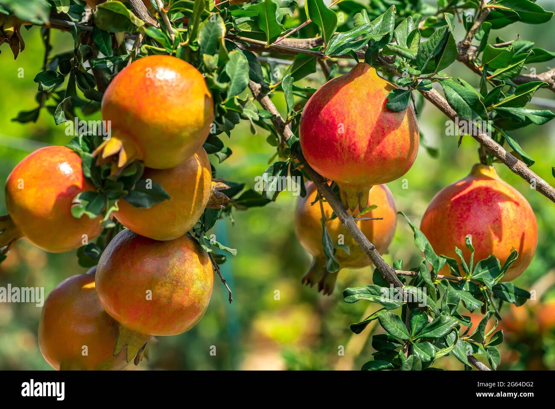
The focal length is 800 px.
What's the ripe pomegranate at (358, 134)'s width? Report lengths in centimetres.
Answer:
About 8.4 centimetres.
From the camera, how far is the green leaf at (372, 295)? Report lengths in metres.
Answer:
About 0.571 metres.
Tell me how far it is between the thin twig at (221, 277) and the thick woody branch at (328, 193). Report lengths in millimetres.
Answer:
About 109 millimetres.
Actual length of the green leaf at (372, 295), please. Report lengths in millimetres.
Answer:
About 43 millimetres.
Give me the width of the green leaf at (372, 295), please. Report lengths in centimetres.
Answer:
About 1.3 centimetres.
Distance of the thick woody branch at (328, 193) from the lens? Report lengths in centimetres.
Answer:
About 61.5 centimetres.
